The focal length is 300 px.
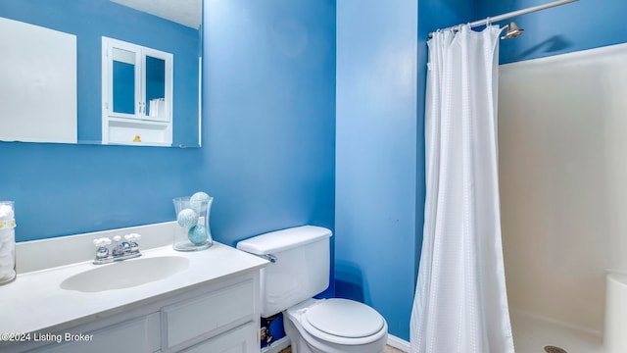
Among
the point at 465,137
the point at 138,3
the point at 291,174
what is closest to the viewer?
the point at 138,3

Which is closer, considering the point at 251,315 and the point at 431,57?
the point at 251,315

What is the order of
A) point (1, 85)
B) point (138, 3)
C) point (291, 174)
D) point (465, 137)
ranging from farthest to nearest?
1. point (291, 174)
2. point (465, 137)
3. point (138, 3)
4. point (1, 85)

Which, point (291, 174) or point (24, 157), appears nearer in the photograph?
point (24, 157)

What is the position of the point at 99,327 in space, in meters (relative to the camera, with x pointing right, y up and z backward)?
(-0.55, -0.39, -0.78)

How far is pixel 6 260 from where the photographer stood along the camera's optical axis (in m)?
0.92

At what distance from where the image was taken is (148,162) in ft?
4.20

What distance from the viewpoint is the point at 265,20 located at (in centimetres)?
168

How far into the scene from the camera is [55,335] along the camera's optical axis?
2.36 feet

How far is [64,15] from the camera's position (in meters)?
1.08

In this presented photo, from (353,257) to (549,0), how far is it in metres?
2.09

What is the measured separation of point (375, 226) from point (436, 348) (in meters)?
0.73

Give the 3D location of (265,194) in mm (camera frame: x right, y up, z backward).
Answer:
(-274, -102, -1709)

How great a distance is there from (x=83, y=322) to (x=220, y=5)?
1.41 metres

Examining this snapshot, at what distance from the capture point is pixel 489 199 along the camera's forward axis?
1616 mm

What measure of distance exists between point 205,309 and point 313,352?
26.6 inches

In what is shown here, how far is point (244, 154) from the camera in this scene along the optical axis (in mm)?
1604

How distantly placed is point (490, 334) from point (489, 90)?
129 centimetres

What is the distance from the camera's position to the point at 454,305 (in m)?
1.61

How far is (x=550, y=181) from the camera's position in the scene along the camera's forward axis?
6.42ft

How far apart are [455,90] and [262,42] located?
1080 millimetres

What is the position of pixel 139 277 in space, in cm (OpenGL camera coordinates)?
(-67, -39, -117)

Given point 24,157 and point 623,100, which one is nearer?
point 24,157
